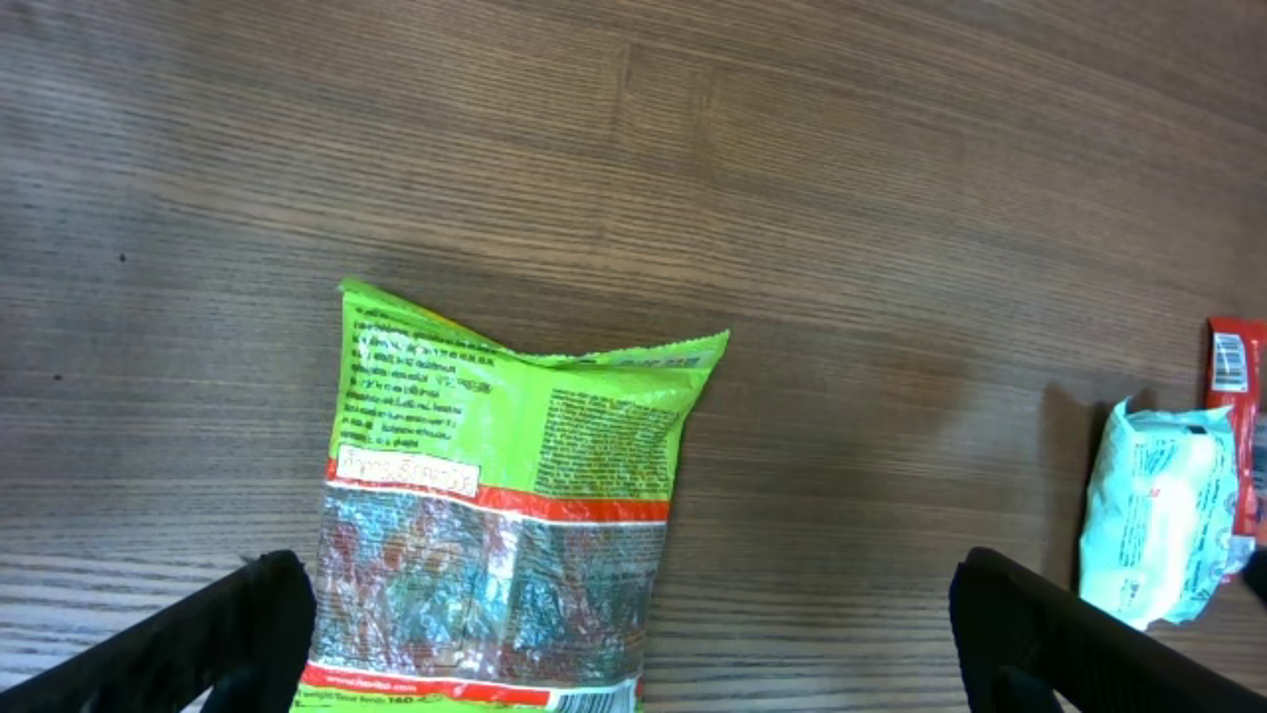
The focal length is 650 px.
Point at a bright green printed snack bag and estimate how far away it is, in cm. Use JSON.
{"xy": [503, 448], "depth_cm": 22.9}
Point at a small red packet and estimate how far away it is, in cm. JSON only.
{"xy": [1238, 335], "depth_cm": 36.6}
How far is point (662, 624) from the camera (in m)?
0.281
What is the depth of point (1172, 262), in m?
0.352
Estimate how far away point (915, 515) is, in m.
0.314
